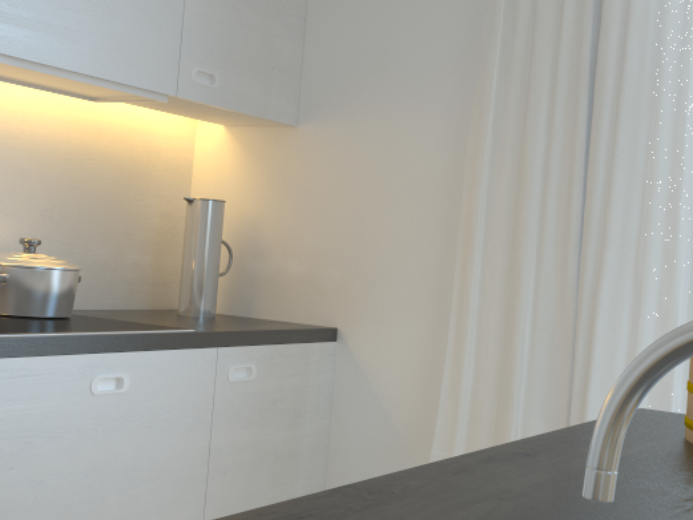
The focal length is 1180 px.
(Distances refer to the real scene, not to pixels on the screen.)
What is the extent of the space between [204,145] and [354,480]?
1167mm

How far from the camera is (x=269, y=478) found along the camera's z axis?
128 inches

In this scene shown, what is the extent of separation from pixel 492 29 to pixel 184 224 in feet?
3.95

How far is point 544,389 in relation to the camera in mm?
3103

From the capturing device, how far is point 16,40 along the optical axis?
2.59 metres

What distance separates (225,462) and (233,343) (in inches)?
12.1

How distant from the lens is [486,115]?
10.6ft

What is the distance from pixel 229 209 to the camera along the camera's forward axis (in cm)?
373

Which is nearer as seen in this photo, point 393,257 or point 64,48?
point 64,48

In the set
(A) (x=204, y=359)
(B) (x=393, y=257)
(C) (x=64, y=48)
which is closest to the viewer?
(C) (x=64, y=48)

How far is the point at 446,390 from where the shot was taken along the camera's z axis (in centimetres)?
325

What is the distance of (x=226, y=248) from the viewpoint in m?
3.63

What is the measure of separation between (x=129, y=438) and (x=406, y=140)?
1233 millimetres

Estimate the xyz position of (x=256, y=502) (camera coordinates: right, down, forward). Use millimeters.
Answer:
(-245, 652, 3200)

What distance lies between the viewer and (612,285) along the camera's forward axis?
9.81 ft

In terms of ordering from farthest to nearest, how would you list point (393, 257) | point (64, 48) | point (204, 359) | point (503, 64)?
1. point (393, 257)
2. point (503, 64)
3. point (204, 359)
4. point (64, 48)

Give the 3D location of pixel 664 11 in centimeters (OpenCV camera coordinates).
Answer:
(80, -63, 297)

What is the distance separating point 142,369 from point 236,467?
19.7 inches

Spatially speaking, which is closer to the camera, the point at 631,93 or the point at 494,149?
the point at 631,93

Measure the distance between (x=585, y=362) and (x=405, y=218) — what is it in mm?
706

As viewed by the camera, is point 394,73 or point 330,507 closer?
point 330,507

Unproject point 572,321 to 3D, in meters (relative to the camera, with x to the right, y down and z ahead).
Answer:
(0.58, 0.16, 3.07)

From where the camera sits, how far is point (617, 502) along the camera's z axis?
46.3 inches
